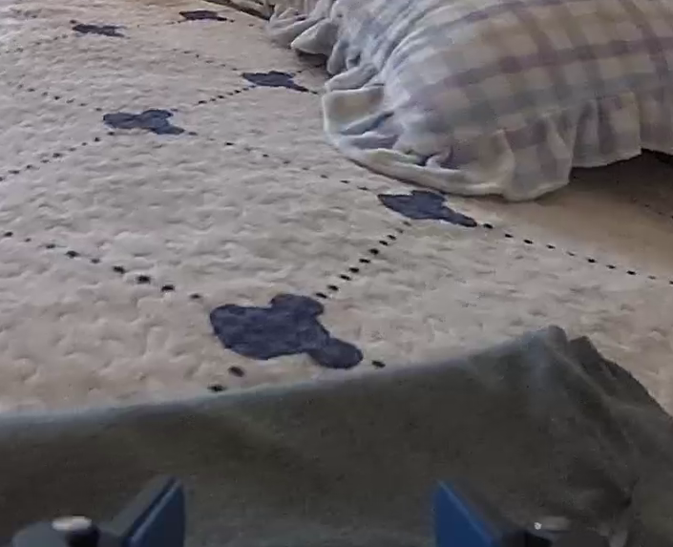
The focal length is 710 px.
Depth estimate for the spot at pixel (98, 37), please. 73.4cm
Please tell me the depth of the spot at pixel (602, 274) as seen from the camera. 44.9cm
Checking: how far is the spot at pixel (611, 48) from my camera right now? 59.2cm
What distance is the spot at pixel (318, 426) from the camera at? 24.7cm
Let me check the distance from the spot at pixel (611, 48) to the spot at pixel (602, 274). 26.1cm
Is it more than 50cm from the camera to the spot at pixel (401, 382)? no
